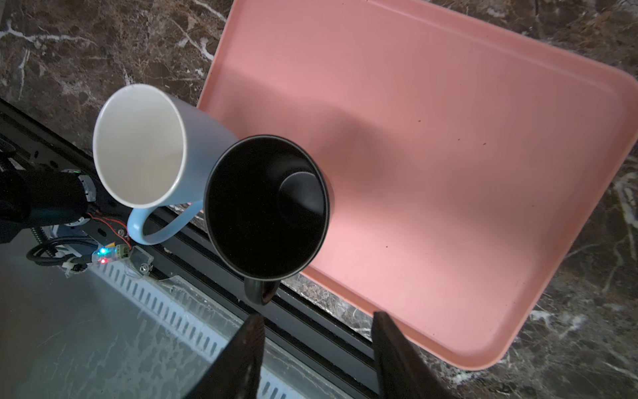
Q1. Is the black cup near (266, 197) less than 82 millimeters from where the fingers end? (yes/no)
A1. no

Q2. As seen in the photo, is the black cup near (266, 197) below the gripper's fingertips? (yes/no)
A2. no

